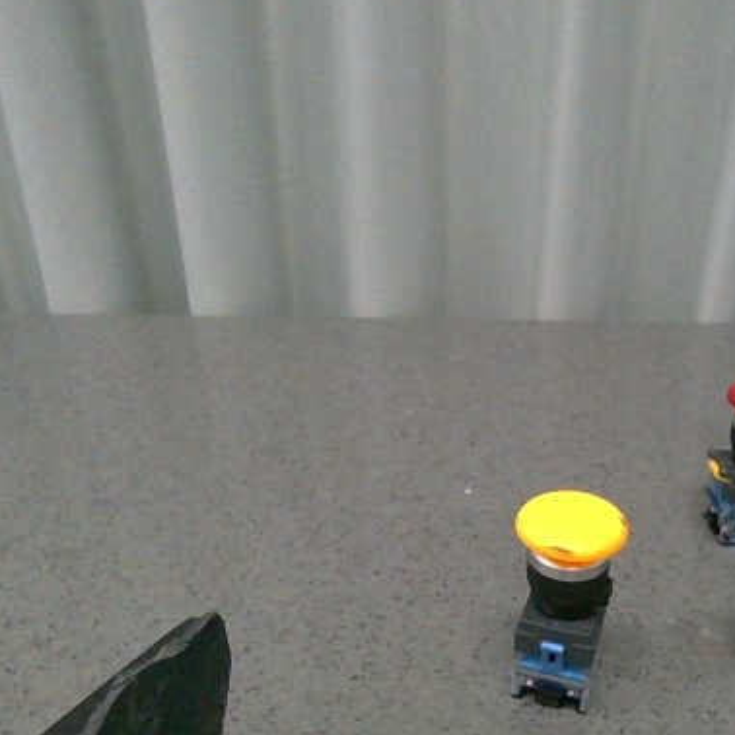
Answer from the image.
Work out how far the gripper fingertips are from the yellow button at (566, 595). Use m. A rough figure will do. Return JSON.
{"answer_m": 0.16}

